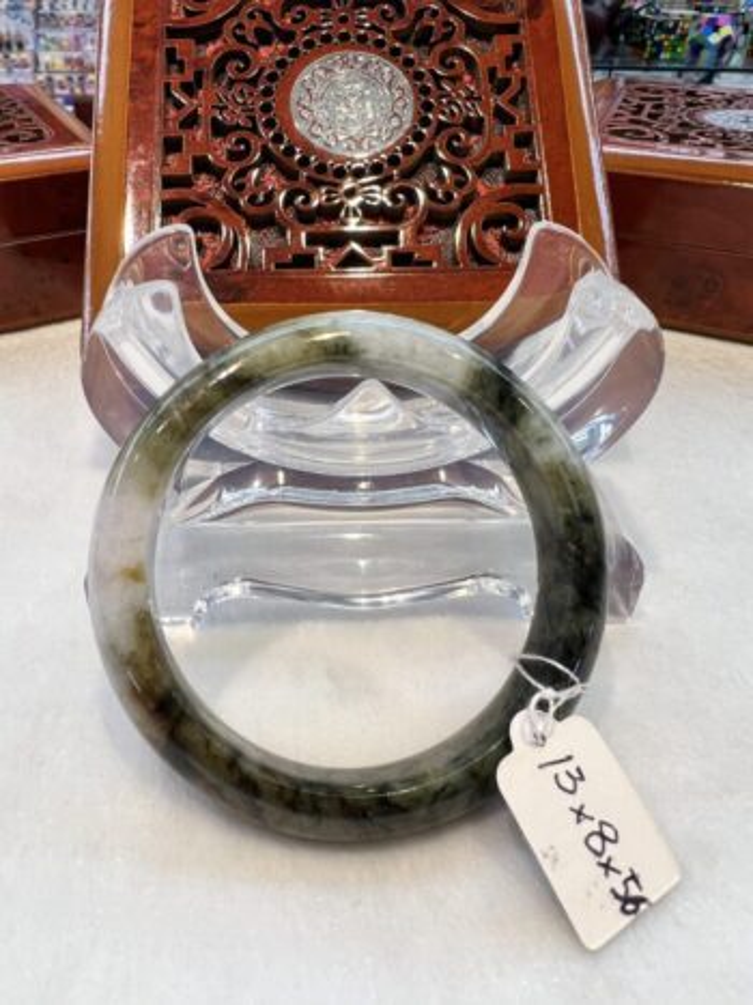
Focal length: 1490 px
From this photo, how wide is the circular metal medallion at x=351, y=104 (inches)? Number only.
1
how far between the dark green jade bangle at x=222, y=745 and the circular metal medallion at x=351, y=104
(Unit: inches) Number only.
6
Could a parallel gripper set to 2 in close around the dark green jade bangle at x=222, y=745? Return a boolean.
False
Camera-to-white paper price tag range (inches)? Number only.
8
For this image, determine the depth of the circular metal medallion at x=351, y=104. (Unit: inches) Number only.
12
